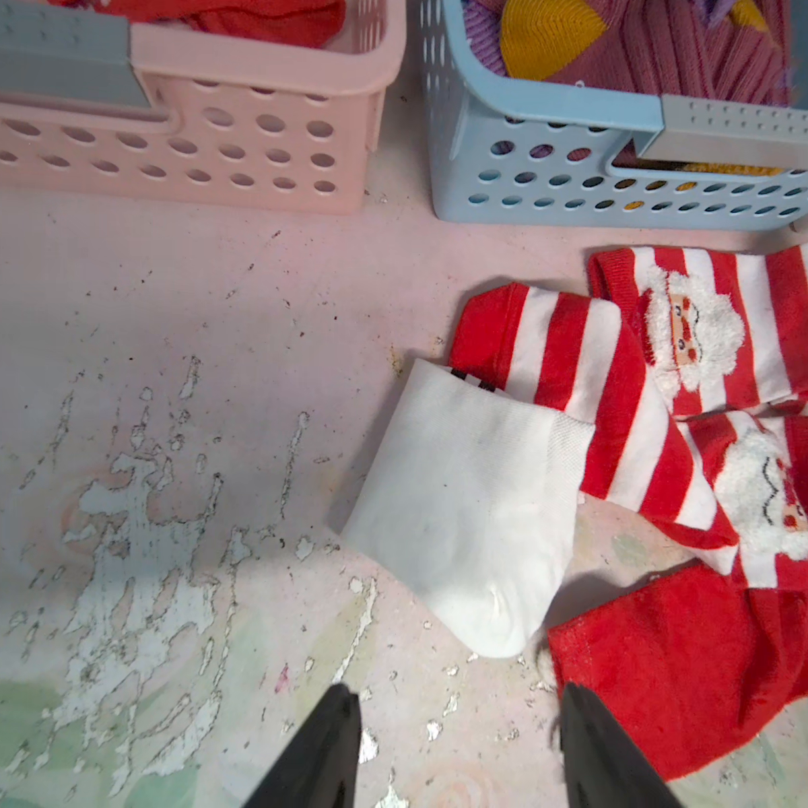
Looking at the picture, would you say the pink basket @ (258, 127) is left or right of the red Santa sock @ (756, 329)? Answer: Left
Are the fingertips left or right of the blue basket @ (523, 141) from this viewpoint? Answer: Left
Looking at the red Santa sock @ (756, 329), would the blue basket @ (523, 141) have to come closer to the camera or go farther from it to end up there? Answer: Farther
